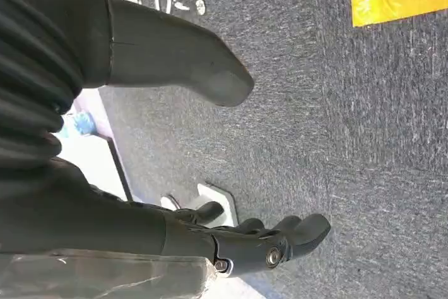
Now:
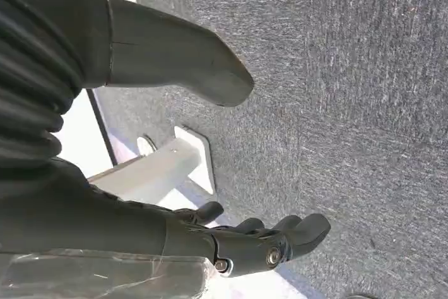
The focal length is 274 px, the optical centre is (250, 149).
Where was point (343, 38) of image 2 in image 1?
[361, 83]
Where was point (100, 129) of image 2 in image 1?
[124, 191]
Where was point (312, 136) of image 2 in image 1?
[341, 182]
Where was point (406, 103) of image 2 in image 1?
[440, 140]
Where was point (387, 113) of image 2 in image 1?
[421, 152]
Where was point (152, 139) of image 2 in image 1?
[176, 198]
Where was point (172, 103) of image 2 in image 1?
[194, 161]
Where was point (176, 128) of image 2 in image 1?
[199, 185]
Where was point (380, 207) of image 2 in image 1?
[431, 256]
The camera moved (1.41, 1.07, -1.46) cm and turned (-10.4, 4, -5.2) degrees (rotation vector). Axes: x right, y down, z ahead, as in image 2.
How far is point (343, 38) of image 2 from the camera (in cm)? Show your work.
In image 1: (361, 83)
Lens distortion: small
Corrected for the turn = (361, 83) rotated by (10.4, -4, 5.2) degrees = (353, 40)
Parallax in x = 353 - 343 = 10 px
Pixels from centre = 353 - 250 = 103 px
Depth = (focal length · move right - pixels from centre · move ahead) / parallax = (274 · 1.41 - 103 · (-1.46)) / 10 = (386.34 - (-150.38)) / 10 = 536.72 / 10 = 53.7 cm
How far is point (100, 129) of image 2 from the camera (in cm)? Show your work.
In image 1: (124, 191)
Lens distortion: small
Corrected for the turn = (124, 191) rotated by (10.4, -4, 5.2) degrees = (100, 129)
Parallax in x = 100 - 100 = 0 px, too small to triangulate
Depth ≈ 195.5 cm
